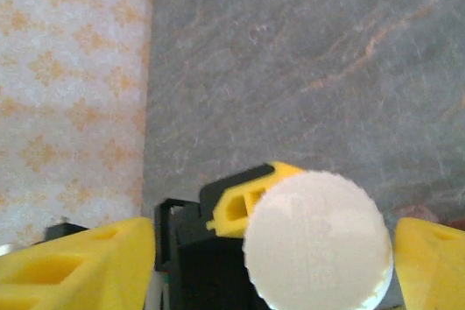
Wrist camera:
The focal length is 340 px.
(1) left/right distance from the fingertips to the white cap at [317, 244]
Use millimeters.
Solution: Something like 12 millimeters right.
